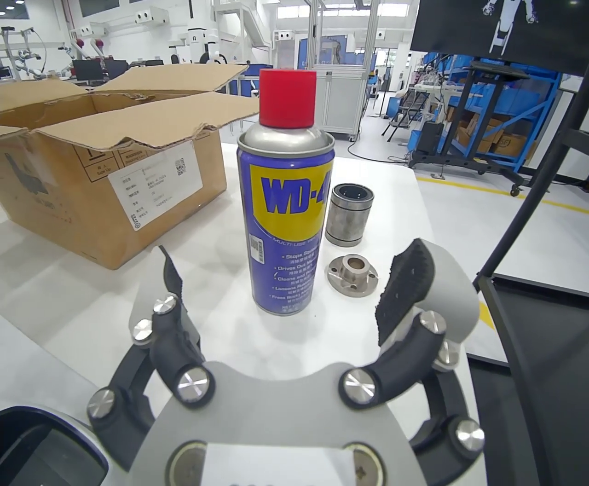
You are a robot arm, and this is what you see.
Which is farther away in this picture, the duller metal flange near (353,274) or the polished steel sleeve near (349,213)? the polished steel sleeve
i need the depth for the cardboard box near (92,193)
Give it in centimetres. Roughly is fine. 21 cm
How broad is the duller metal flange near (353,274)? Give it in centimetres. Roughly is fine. 5 cm
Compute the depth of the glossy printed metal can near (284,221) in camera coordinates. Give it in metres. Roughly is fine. 0.15 m
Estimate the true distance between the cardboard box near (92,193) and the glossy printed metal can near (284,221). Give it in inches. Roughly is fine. 8 in
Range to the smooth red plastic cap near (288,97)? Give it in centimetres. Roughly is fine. 11 cm
